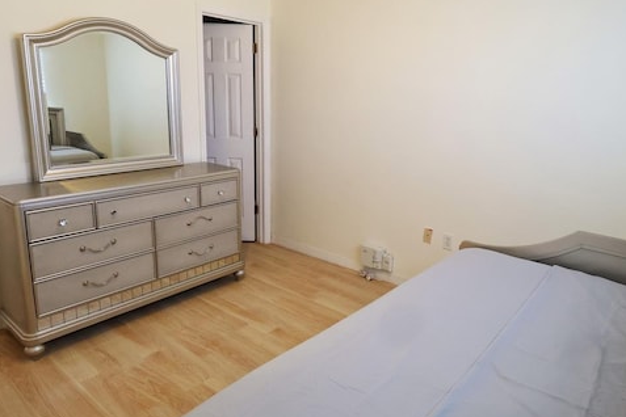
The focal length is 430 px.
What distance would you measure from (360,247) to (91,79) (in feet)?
7.26

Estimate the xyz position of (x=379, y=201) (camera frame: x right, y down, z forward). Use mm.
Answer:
(523, -59, 3301)

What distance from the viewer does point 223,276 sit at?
10.7 feet

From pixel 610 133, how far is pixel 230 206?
7.98ft

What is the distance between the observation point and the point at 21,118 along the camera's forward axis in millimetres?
2580

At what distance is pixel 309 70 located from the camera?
351 cm

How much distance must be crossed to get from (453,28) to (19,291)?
290cm

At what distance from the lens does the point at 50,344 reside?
2.54 meters

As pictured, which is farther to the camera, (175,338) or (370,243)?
(370,243)

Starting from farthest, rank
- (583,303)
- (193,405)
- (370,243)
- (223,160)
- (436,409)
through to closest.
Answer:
(223,160) > (370,243) > (193,405) > (583,303) > (436,409)

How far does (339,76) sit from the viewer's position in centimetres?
332

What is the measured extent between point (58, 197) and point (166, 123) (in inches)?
40.9

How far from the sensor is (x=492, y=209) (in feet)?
8.91

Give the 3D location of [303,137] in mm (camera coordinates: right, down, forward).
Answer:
(-70, -617, 3681)

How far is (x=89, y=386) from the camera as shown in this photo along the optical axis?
2213mm

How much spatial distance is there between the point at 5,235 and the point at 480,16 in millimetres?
2932

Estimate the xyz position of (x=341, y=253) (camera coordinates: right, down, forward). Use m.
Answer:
(0.25, 0.37, 3.65)

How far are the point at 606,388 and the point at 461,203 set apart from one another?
1821mm

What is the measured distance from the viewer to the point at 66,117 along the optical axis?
8.85 ft

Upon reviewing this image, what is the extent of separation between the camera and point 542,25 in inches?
90.9

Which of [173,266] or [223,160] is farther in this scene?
[223,160]

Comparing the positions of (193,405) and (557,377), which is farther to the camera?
(193,405)

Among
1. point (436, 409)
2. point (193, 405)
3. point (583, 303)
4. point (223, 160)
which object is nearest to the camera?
point (436, 409)
